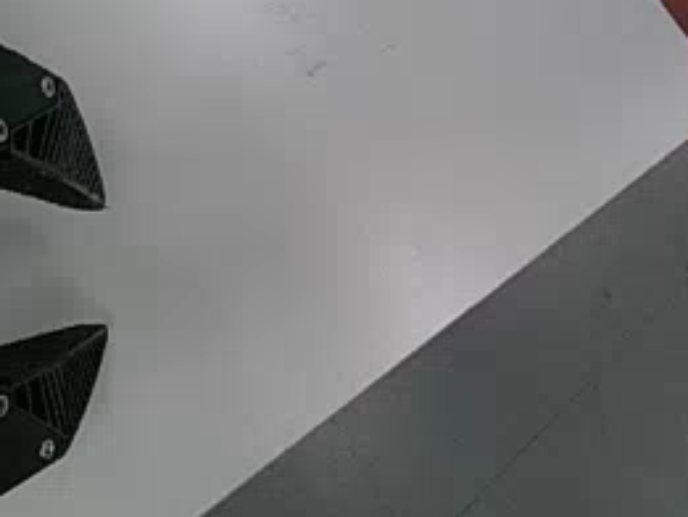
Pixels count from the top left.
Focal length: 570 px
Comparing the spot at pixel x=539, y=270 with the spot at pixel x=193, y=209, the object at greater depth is the spot at pixel x=539, y=270.
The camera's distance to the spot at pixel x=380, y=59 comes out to 30.3 cm.
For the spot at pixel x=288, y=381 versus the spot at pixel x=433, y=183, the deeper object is the spot at pixel x=433, y=183.
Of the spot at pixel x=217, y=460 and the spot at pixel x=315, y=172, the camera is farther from the spot at pixel x=315, y=172.
